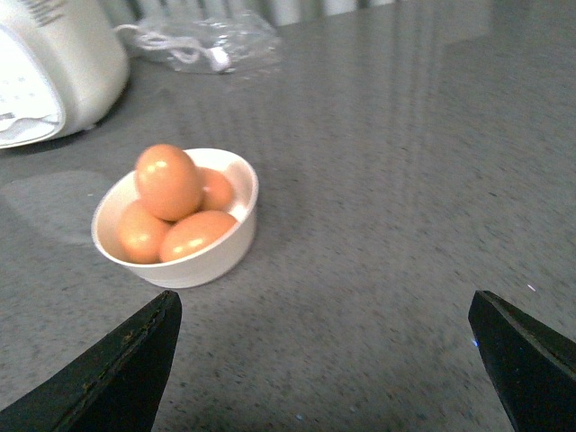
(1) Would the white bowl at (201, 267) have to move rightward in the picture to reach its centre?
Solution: yes
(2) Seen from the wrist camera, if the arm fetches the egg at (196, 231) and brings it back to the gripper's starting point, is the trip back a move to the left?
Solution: no
